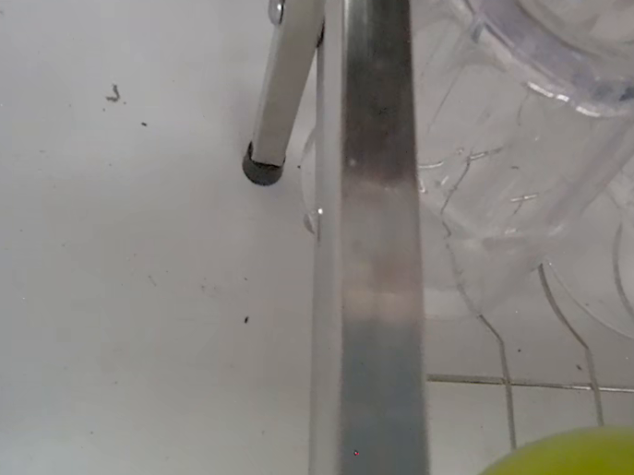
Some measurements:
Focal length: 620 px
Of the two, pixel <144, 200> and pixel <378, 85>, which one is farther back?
pixel <144, 200>
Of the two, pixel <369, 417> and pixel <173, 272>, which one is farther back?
pixel <173, 272>
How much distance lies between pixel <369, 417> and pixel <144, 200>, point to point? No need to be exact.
19 centimeters
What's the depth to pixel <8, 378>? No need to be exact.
21 centimeters
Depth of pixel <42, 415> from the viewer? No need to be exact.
21 centimeters
